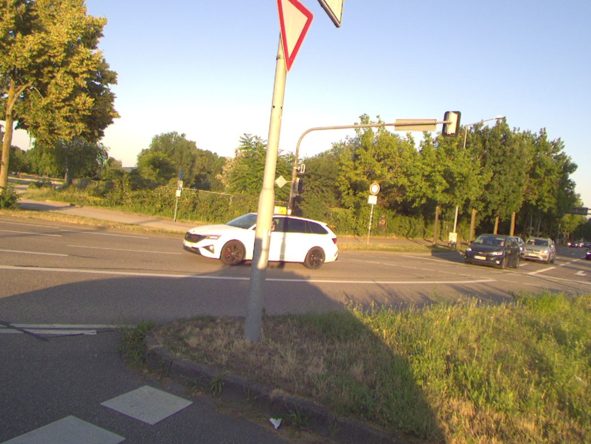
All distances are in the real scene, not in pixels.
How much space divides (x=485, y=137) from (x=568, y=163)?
19.8m

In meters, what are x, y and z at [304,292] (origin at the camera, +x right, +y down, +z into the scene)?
(0.17, 1.33, 9.49)

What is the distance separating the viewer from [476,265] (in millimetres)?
24837

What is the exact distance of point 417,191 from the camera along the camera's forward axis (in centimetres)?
3462

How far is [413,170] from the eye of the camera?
32980 millimetres

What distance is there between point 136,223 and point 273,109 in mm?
19355

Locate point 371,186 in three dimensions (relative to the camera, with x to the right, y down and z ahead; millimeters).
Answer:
(5363, -2479, 34404)

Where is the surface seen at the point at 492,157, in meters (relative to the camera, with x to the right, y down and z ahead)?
(16.25, -5.15, 40.02)

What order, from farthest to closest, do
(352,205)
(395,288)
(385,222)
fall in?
(385,222) → (352,205) → (395,288)

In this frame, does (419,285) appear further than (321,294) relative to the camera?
Yes

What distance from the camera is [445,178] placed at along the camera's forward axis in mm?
34403

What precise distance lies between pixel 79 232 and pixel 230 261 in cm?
650

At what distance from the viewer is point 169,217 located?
2794cm

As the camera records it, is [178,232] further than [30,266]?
Yes

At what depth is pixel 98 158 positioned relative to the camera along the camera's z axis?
49815 millimetres

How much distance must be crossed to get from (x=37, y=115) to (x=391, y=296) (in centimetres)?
1619

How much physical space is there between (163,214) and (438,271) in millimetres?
16539

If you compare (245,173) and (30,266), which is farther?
(245,173)

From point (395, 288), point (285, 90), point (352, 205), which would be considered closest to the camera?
point (285, 90)

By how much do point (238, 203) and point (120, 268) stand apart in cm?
2108

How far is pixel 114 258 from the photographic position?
11.1 m

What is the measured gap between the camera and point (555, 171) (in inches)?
2082

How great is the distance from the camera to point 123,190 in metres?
33.6
